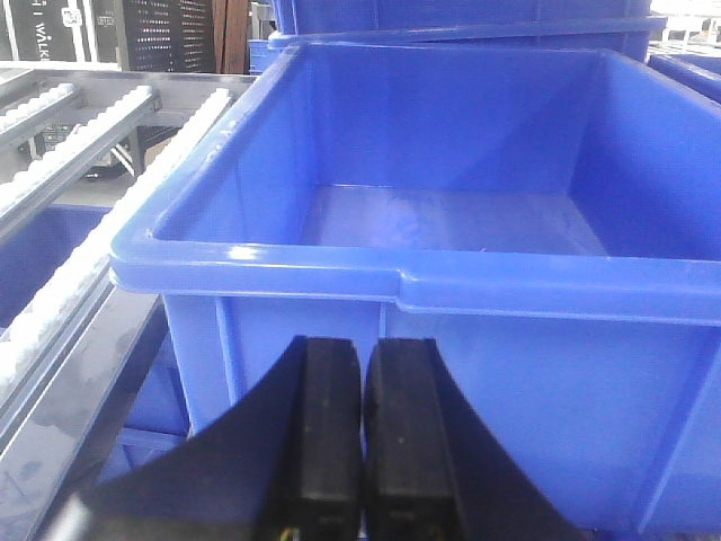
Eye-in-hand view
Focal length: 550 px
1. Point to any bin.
(451, 215)
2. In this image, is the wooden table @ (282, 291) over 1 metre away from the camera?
no wooden table visible
